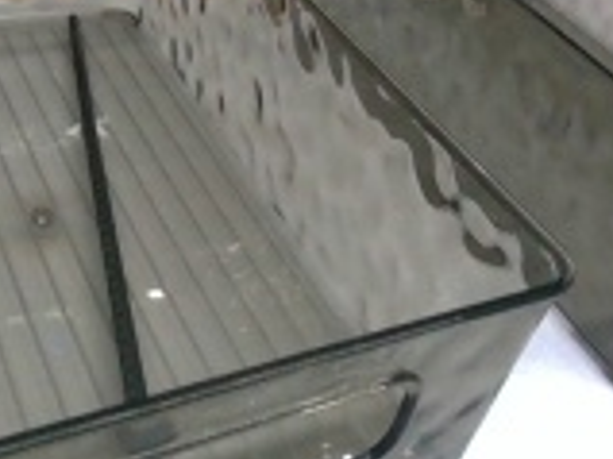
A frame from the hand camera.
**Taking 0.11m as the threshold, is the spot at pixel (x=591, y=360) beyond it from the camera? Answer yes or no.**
yes

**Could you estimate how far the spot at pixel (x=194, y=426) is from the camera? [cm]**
approximately 13.7cm

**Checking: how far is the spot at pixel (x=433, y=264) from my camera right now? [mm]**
approximately 215mm

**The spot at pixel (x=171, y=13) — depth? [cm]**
approximately 33.4cm

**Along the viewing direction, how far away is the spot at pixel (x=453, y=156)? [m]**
approximately 0.201m

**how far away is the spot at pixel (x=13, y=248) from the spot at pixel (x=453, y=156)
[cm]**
approximately 13.6cm

